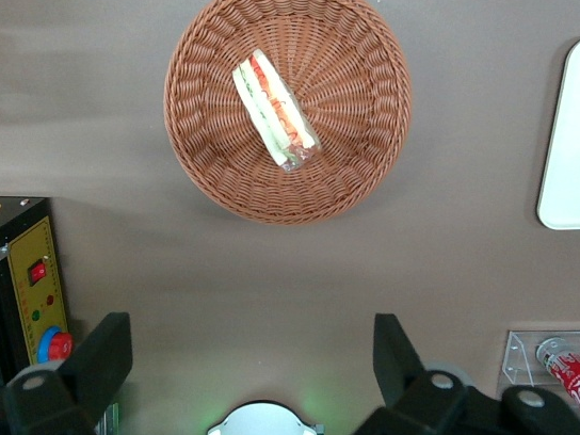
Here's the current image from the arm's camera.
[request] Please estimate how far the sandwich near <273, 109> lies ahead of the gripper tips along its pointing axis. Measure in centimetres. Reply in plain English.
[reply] Measured along the approach axis, the fingertips are short of the sandwich near <273, 109> by 30.6 centimetres.
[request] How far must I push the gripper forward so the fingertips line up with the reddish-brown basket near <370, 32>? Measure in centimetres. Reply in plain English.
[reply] Moving straight along its axis, the tool tip reaches the level of the reddish-brown basket near <370, 32> after 34.1 centimetres.
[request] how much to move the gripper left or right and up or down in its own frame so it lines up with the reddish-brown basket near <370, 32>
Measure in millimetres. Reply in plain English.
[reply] The alignment correction needed for the reddish-brown basket near <370, 32> in the gripper frame is 110 millimetres right and 176 millimetres up.
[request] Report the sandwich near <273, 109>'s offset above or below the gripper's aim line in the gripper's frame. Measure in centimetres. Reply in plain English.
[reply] For the arm to point straight at the sandwich near <273, 109>, its up/down shift in the tool frame is 8.9 centimetres up.
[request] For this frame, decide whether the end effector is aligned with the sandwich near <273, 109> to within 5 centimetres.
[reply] Nope.
